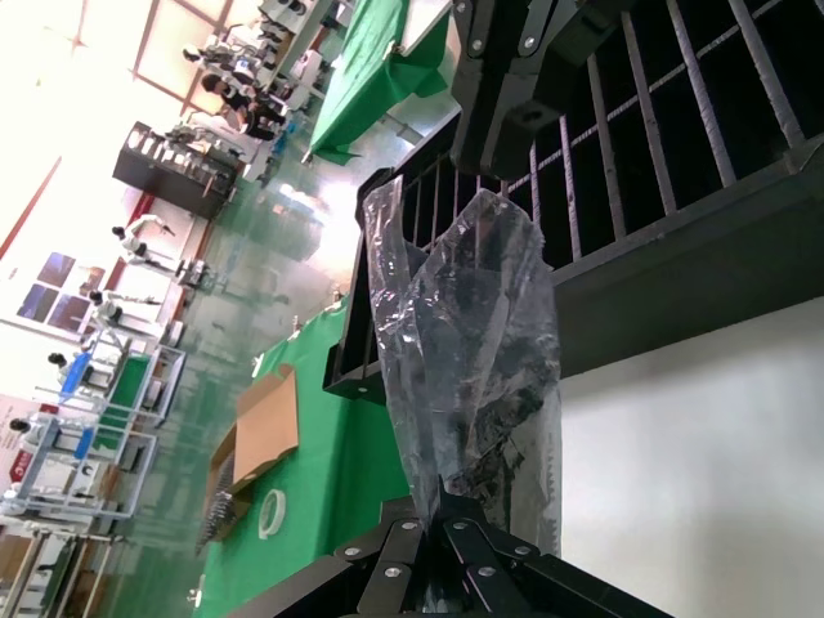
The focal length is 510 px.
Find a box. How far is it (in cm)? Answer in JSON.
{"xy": [262, 437], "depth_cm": 114.1}
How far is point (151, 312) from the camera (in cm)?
715.4
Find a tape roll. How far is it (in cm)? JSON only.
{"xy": [271, 522], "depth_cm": 101.1}
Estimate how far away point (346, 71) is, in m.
1.982
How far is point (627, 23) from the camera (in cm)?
46.9
